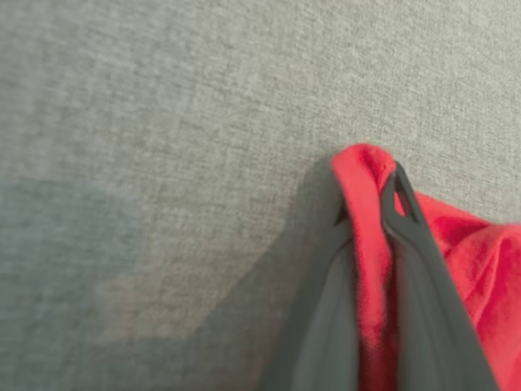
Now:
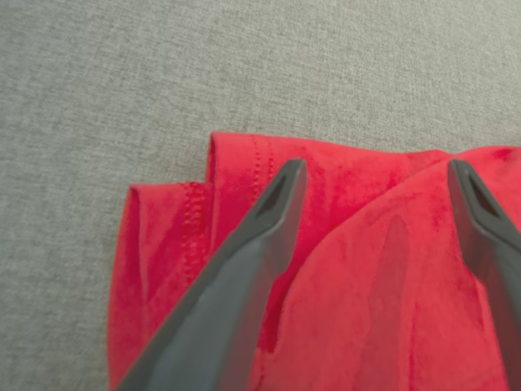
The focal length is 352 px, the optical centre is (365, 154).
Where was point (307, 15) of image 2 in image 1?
hidden
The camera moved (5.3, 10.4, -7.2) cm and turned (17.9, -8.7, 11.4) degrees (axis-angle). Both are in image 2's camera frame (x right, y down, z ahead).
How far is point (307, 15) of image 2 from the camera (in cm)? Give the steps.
In image 1: hidden, so can't triangulate
Depth: about 17.4 cm
